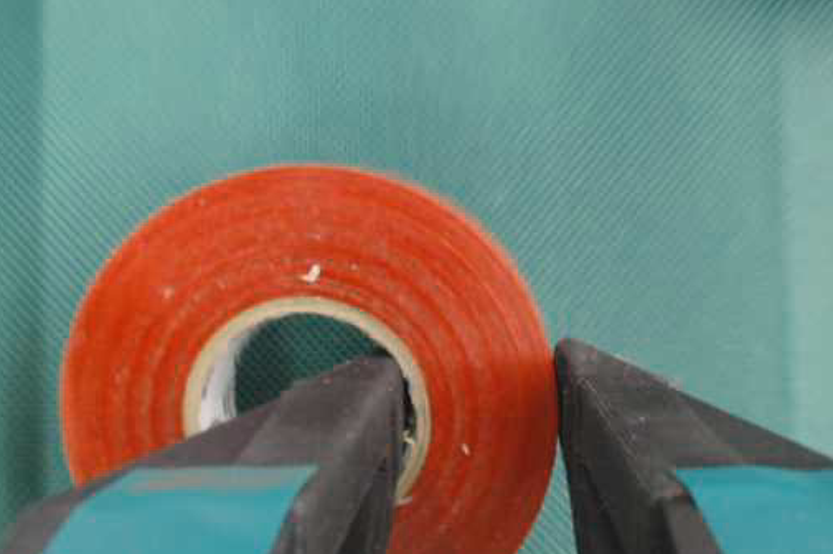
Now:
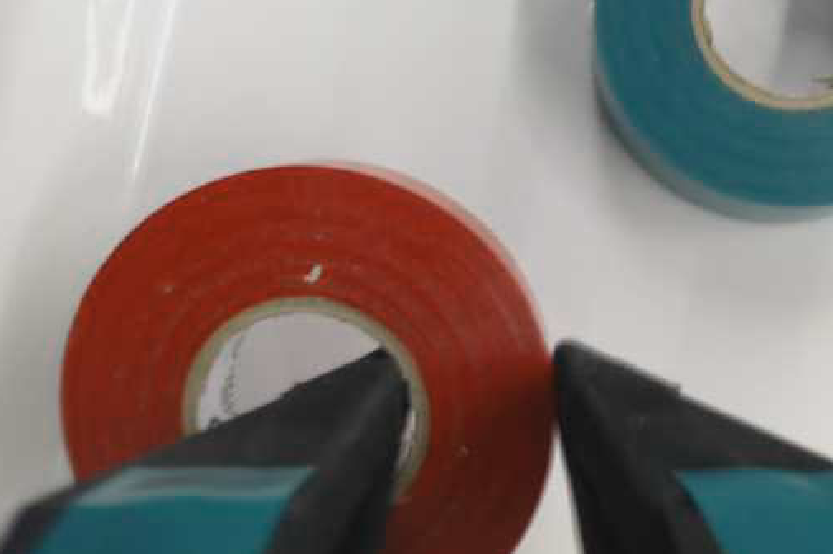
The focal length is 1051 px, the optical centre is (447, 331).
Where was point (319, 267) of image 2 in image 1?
moved
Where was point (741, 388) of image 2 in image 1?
out of view
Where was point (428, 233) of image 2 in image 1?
moved
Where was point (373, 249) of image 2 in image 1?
moved
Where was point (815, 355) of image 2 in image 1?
out of view
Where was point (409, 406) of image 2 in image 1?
moved
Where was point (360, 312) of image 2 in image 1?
moved
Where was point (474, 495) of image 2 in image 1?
moved
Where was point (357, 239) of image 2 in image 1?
moved
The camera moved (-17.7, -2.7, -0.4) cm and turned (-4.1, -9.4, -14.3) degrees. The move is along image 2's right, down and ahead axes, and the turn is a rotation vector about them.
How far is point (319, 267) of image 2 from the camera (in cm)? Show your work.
In image 1: it moved, so can't triangulate
Depth by eye ~ 14.1 cm
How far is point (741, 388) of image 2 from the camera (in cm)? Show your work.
In image 1: out of view, so can't triangulate
Depth by eye ~ 20.1 cm
